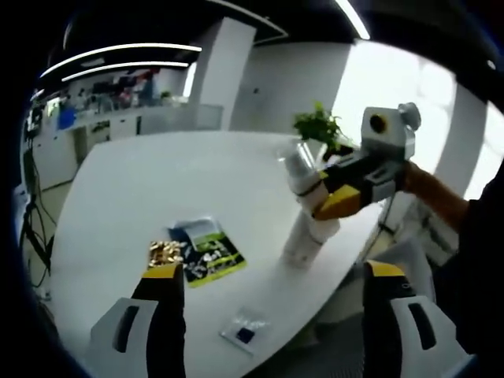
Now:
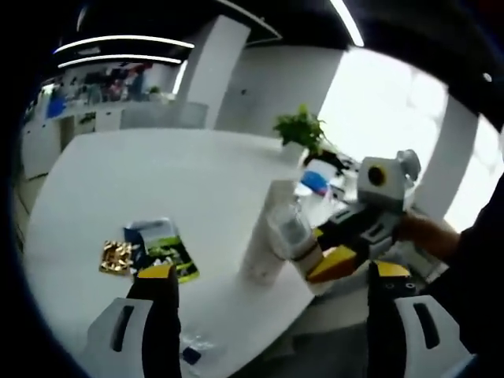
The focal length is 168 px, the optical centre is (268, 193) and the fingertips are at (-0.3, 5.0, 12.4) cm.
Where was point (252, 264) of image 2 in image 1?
[293, 250]
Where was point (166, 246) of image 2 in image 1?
[212, 242]
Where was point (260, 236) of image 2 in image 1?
[300, 225]
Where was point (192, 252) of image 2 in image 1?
[237, 244]
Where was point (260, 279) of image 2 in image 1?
[301, 263]
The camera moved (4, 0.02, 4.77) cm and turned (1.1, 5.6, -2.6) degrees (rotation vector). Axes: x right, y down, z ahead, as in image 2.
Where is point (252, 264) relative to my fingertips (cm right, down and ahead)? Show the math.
In image 1: (293, 250)
Lens distortion: too large to triangulate
Depth by eye ~ 25.1 cm
Right of the camera ~ -2.5 cm
Down from the camera ~ 11.2 cm
From the fingertips = (right, down, depth) - fingertips = (-2.5, 11.2, 25.1) - (-0.3, 5.0, 12.4) = (-2.2, 6.2, 12.7) cm
Between the fingers? no
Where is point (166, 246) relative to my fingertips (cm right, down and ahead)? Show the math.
In image 1: (212, 242)
Lens distortion: too large to triangulate
Depth by eye ~ 25.2 cm
Right of the camera ~ -18.4 cm
Down from the camera ~ 9.6 cm
From the fingertips = (right, down, depth) - fingertips = (-18.4, 9.6, 25.2) - (-0.3, 5.0, 12.4) = (-18.1, 4.6, 12.8) cm
Between the fingers? no
